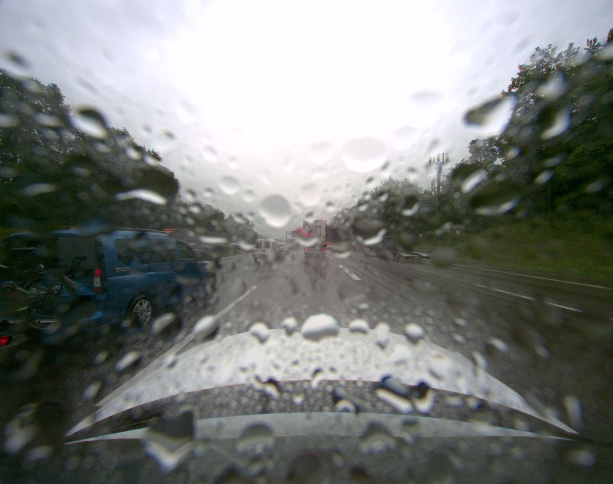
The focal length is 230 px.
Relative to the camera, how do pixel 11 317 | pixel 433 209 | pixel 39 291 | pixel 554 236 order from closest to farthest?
pixel 11 317 < pixel 39 291 < pixel 554 236 < pixel 433 209

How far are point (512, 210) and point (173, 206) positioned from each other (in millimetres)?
86872

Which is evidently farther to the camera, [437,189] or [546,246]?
[437,189]

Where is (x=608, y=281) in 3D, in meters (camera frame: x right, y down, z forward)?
(11.23, 1.51, 8.65)

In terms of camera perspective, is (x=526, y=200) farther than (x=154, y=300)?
Yes

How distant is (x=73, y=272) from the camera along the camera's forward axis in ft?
10.0

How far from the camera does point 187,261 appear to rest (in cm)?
552

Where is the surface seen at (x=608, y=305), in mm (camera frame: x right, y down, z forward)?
(6887, 1480, 5314)

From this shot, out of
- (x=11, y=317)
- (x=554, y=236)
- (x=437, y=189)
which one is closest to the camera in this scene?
(x=11, y=317)

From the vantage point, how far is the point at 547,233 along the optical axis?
16075 mm

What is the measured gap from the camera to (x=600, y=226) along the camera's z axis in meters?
14.1

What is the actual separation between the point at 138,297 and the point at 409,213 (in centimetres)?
4871

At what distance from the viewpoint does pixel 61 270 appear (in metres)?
2.78

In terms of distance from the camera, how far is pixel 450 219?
5238 centimetres

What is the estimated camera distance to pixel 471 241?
75.9 feet

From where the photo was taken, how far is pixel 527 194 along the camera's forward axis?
70.3 ft

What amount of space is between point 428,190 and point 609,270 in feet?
196

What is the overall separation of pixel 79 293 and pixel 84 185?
181 feet

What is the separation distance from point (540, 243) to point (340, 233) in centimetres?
1548

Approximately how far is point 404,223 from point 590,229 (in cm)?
3164

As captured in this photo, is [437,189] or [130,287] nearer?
[130,287]

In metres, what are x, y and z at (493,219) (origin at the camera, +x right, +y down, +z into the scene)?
(37.85, -4.39, 47.61)

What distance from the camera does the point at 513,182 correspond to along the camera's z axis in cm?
2257
